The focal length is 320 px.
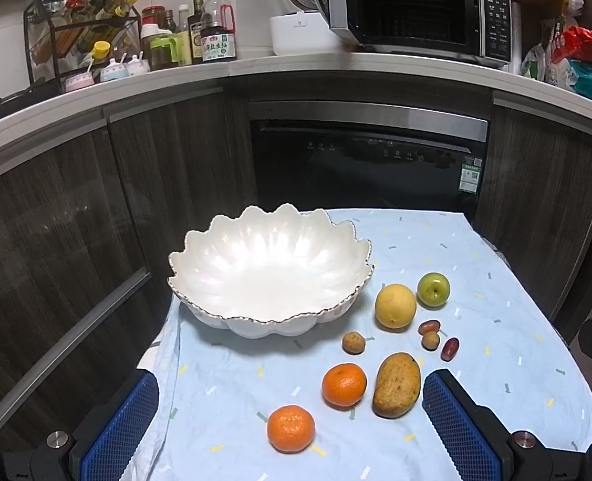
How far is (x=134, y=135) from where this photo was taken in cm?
54.4

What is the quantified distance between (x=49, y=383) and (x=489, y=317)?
74.1cm

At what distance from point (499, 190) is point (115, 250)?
0.818m

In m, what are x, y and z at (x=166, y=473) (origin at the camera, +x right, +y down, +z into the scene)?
(-0.125, 0.218, 0.230)

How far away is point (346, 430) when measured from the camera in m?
0.275

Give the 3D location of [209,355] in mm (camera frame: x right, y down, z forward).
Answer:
(-105, 138, 365)

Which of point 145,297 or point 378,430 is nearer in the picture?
point 378,430

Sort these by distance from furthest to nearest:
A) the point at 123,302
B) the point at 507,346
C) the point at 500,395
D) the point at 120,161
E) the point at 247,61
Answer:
the point at 247,61 > the point at 123,302 > the point at 120,161 > the point at 507,346 > the point at 500,395

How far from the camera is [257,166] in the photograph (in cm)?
87.6

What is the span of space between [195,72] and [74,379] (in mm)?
684

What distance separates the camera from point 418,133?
654 mm

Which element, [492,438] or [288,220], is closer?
[492,438]

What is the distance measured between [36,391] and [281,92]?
0.830 metres

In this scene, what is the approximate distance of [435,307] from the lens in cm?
42.1

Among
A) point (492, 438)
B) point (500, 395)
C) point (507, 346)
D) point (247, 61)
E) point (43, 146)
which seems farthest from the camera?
point (247, 61)

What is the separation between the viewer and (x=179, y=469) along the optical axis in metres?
0.236

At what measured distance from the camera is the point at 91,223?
491 millimetres

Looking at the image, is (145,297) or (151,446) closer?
(151,446)

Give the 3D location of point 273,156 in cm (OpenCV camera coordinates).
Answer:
(-5.8, -22.5, 83.9)

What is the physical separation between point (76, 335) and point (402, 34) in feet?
3.455

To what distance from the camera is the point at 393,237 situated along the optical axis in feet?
1.926

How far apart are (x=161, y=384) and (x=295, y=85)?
683 mm

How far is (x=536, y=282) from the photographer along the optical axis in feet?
2.194
